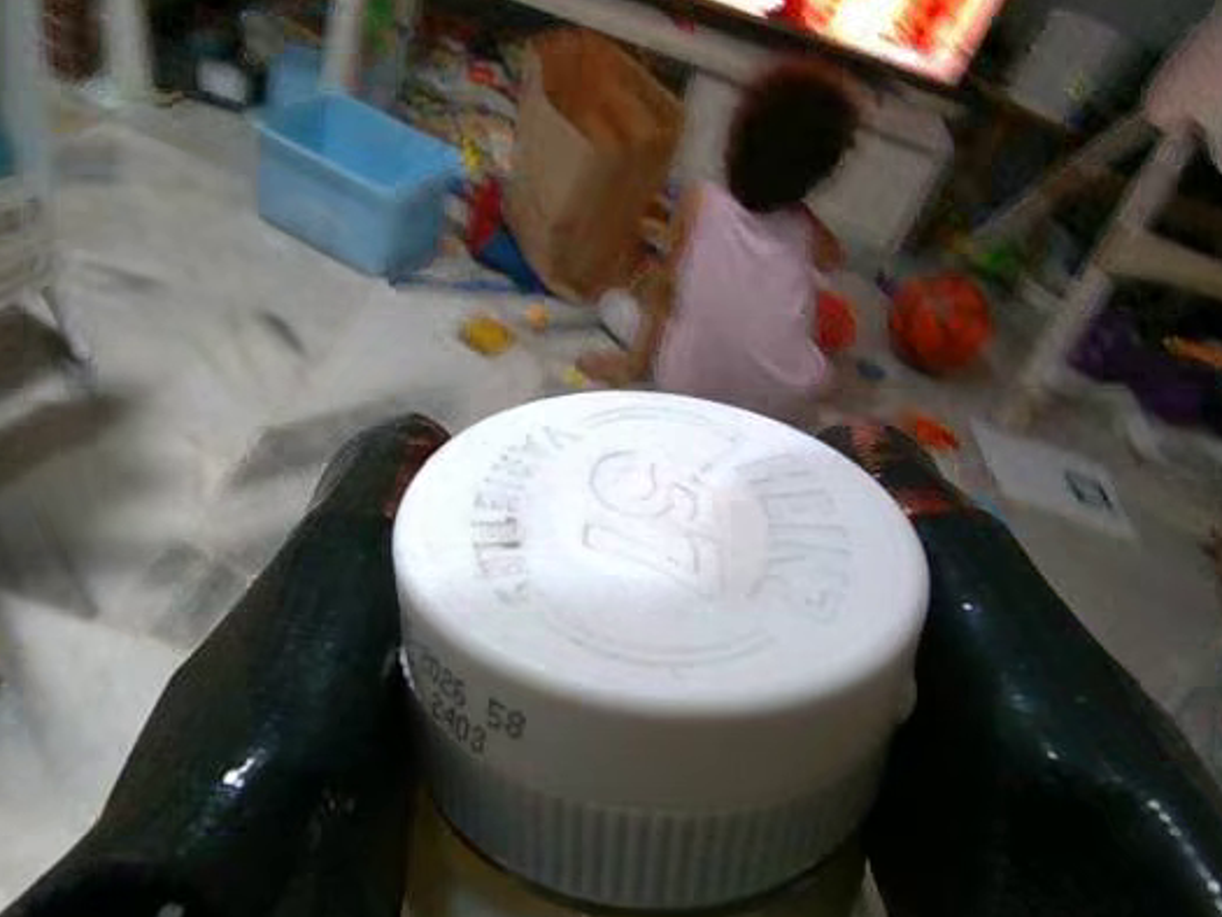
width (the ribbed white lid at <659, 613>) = 3.4 centimeters.
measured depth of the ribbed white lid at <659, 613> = 6.0 centimeters.
